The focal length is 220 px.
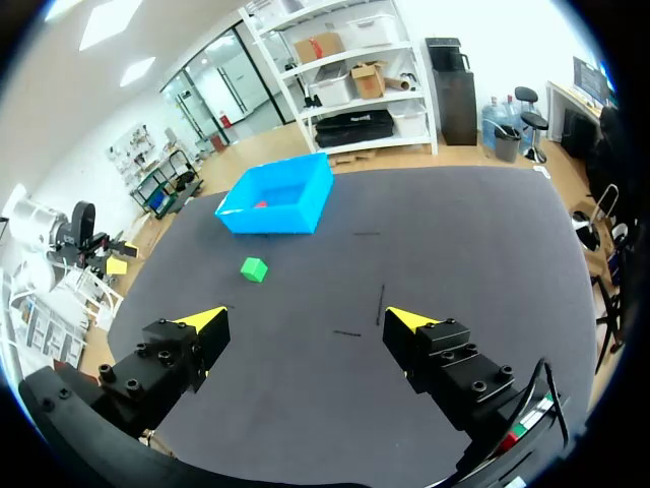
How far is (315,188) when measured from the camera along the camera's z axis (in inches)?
15.02

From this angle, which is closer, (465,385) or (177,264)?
(465,385)

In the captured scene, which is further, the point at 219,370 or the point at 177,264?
the point at 177,264

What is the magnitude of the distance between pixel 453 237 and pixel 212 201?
0.696 meters

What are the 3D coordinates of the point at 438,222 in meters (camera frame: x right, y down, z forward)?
(0.199, -0.024, 0.302)

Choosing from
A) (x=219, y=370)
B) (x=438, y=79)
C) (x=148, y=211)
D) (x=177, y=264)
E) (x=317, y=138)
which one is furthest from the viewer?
(x=148, y=211)

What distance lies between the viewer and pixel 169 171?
340.9cm

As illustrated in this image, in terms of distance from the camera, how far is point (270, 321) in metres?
0.304

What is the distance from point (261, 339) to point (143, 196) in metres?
4.488

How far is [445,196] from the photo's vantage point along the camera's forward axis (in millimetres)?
327

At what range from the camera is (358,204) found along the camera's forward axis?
1.300ft

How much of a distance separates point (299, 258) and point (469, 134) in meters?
1.939

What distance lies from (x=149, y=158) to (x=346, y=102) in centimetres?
418.6

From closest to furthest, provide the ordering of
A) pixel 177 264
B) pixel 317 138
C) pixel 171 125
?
pixel 177 264, pixel 317 138, pixel 171 125

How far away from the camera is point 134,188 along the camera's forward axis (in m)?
3.130

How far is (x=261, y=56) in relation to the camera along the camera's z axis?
2536 millimetres

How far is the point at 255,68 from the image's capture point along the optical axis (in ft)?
8.807

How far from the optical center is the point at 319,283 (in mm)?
319

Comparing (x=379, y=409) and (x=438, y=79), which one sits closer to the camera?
(x=379, y=409)

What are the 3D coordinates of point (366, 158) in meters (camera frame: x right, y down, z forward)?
(0.474, -0.713, 1.814)

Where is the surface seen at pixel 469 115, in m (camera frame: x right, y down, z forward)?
(1.295, -1.010, 1.215)

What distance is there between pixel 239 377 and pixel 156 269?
493 mm

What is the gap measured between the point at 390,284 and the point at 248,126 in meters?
4.265
